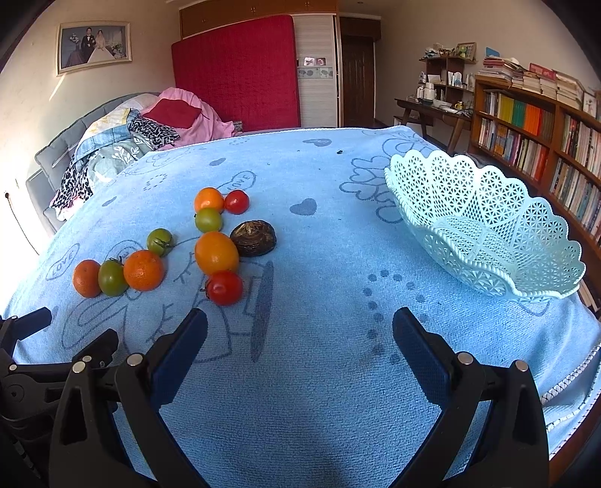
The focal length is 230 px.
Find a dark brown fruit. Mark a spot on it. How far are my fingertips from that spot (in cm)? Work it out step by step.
Where the fingertips would meet: pixel (299, 309), depth ≈ 12.9 cm
Dark brown fruit: pixel (253, 238), depth ≈ 19.4 cm
Forward = object depth − fingertip depth = 19.4 − 12.9 = 6.5 cm
Right of the fingertips ≈ -3.8 cm
Down from the fingertips ≈ -4.3 cm
Distance = √(forward² + right² + down²) = √(6.5² + (-3.8)² + (-4.3)²) = 8.7 cm
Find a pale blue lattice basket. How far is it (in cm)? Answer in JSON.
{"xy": [476, 202], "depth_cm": 20.8}
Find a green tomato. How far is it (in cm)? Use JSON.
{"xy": [207, 221], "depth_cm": 22.1}
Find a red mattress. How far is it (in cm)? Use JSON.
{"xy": [240, 68], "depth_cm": 233.0}
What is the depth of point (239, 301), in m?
0.167
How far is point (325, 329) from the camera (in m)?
0.146
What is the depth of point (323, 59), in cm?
250.1
